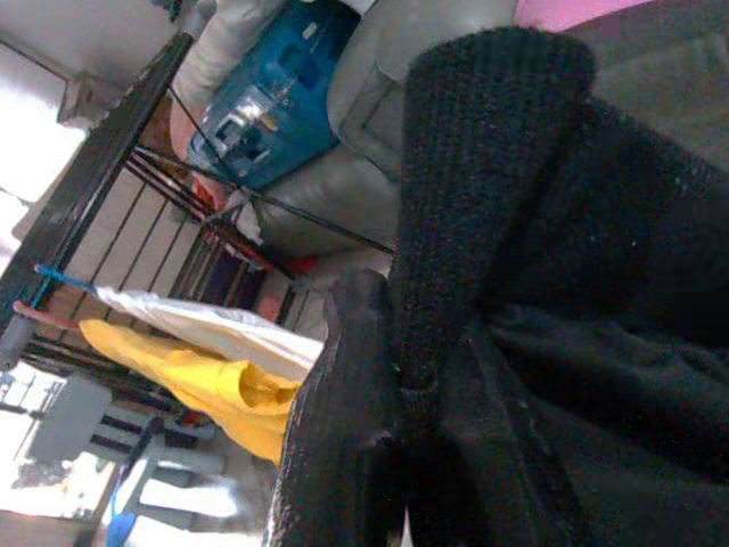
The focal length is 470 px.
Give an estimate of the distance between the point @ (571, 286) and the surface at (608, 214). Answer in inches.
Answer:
0.6 inches
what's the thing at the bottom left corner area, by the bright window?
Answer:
It's a pale plastic-looking chair with a slatted back.
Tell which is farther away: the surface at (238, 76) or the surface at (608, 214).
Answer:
The surface at (238, 76)
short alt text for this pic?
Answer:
Dark garment close-up in a cluttered room
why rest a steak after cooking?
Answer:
So it keeps more of its juices
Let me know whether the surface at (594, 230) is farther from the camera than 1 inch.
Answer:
Yes
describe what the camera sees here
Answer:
A tilted indoor view with black ribbed fabric up close, yellow and white cloths hanging from a dark metal rack, and grey padded seating with a blue plastic item on it behind.
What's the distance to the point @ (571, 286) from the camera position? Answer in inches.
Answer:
3.7 inches
